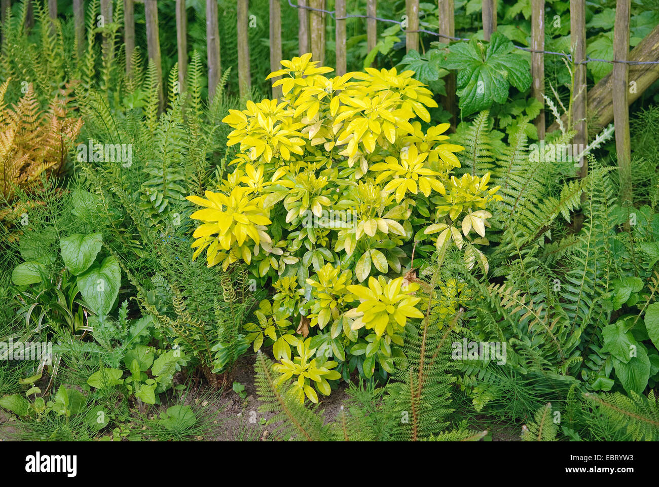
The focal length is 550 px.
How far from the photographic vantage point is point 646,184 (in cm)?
346

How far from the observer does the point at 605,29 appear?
12.1ft

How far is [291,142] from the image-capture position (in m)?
2.56

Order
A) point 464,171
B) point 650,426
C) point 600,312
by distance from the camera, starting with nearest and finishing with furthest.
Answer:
point 650,426 < point 600,312 < point 464,171

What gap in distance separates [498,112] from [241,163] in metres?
1.66

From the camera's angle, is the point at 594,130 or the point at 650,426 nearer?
the point at 650,426

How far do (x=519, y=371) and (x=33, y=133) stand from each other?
9.70ft

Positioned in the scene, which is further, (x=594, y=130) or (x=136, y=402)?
(x=594, y=130)

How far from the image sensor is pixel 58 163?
3.31 meters

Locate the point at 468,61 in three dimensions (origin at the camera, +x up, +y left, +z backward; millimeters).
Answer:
(1047, -800, -3180)

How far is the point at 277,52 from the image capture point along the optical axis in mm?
3811

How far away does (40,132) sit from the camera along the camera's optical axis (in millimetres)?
3391

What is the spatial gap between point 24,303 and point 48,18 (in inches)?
97.0

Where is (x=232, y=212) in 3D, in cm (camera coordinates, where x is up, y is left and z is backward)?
(13, 41, -234)

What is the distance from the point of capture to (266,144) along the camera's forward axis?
2572 millimetres

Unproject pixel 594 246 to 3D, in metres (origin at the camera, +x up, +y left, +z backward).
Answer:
(-0.01, -1.20, -2.51)

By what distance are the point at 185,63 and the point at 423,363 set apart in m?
2.97

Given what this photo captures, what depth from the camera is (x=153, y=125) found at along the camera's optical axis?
3346mm

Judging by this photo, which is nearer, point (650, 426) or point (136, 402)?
point (650, 426)

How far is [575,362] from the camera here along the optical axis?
2.44 metres

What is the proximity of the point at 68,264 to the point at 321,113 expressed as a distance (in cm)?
143

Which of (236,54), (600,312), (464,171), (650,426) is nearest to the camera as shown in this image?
(650,426)
